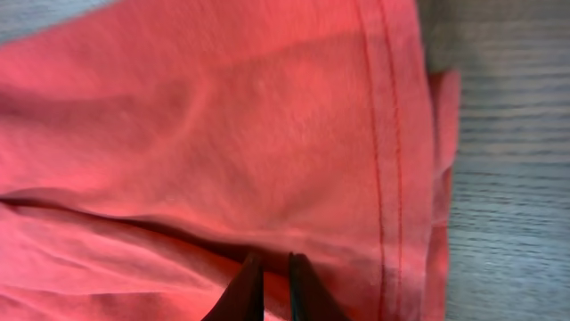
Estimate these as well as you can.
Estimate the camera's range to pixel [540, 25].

Approx. 8.0 cm.

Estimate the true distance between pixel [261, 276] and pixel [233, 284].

Approx. 1.2 cm.

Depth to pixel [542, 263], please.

Approx. 10.2 cm.

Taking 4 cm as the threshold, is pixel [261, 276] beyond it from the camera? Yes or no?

Yes.

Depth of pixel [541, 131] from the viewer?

Approx. 8.8 cm.

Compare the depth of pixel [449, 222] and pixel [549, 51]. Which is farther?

Pixel [449, 222].

